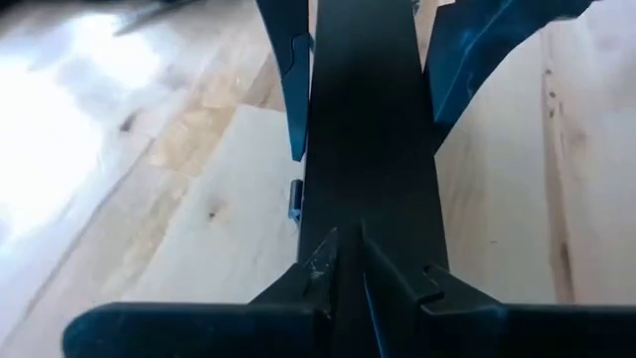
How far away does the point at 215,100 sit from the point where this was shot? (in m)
0.18 m

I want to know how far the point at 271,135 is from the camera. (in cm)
17 cm

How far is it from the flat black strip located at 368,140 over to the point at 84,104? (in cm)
16 cm

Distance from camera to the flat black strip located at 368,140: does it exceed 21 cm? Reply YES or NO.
NO

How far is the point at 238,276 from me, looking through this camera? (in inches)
5 in

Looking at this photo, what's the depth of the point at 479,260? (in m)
0.14 m

